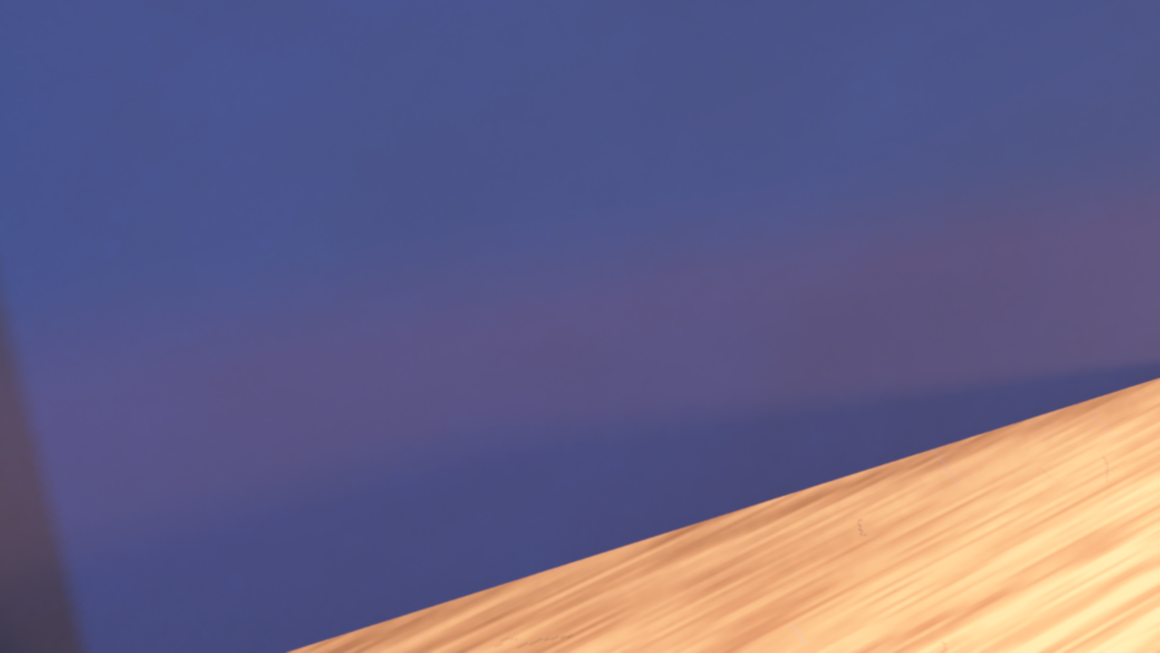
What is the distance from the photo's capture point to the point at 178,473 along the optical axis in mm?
381

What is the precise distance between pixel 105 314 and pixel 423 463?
86mm

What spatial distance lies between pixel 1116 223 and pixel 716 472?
0.109m

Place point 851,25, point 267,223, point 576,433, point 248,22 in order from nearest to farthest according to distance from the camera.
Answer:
point 248,22, point 267,223, point 851,25, point 576,433

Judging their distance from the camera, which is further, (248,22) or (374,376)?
(374,376)

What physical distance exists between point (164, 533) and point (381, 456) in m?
0.046

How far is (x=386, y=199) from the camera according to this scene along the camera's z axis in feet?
1.169

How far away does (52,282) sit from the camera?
0.338 metres

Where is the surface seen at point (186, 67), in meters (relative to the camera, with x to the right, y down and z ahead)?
(-0.065, -0.043, 0.320)

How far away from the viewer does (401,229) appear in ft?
1.190

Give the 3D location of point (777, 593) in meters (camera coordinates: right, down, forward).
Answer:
(0.045, 0.061, 0.448)

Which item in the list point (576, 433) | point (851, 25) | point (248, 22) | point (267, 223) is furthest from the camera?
point (576, 433)

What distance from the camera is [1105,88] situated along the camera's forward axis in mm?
418

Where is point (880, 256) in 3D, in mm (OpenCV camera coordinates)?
(66, -15, 425)

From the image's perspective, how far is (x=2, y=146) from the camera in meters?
0.316

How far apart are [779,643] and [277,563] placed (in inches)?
4.48

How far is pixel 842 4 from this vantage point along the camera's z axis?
37.1 centimetres

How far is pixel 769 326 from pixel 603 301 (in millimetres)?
46

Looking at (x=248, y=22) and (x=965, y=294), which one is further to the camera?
(x=965, y=294)

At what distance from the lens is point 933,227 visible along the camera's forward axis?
0.426 metres

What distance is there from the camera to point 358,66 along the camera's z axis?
1.096 feet

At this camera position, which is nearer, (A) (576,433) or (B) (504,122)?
(B) (504,122)

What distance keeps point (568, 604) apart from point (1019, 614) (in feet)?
0.338
